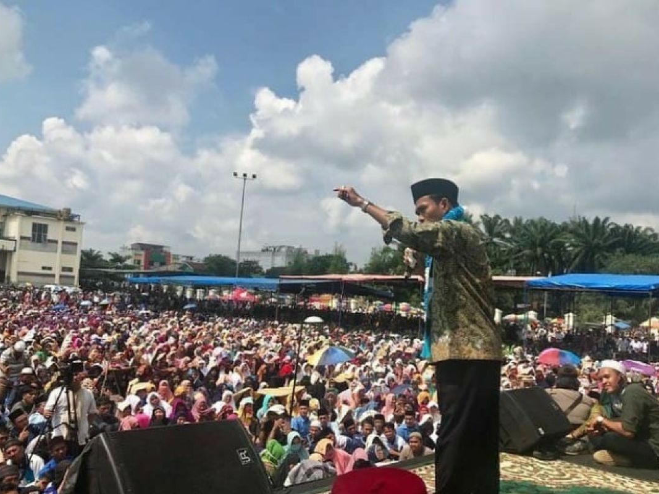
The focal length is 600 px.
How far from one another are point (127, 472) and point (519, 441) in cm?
282

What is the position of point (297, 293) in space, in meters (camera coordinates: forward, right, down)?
(26.62, -1.41, 2.06)

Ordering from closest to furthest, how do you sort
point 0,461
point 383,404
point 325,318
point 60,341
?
point 0,461 → point 383,404 → point 60,341 → point 325,318

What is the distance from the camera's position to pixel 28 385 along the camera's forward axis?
748 cm

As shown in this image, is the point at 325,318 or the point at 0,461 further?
the point at 325,318

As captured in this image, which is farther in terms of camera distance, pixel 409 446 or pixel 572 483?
pixel 409 446

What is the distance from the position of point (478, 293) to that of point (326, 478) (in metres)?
1.60

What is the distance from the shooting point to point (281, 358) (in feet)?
40.9

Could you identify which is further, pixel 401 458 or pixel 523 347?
pixel 523 347

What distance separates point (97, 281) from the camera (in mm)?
53680

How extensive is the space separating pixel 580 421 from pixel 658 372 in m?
6.47

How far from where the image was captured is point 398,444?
6648 mm

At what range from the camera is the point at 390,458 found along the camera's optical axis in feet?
20.6

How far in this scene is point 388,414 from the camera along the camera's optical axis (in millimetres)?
7730

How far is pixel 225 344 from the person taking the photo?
45.4 ft

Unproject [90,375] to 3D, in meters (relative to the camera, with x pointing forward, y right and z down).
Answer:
(8.78, -3.46, 1.87)

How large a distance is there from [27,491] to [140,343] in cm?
883

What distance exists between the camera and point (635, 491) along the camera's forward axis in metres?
3.64

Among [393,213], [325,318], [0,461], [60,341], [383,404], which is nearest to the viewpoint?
[393,213]

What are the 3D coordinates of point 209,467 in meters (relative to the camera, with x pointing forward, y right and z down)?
(2.57, -0.51, 0.94)

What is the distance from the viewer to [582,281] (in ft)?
53.3

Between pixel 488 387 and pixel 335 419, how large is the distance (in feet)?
18.4

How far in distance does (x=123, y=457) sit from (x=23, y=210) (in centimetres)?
5523
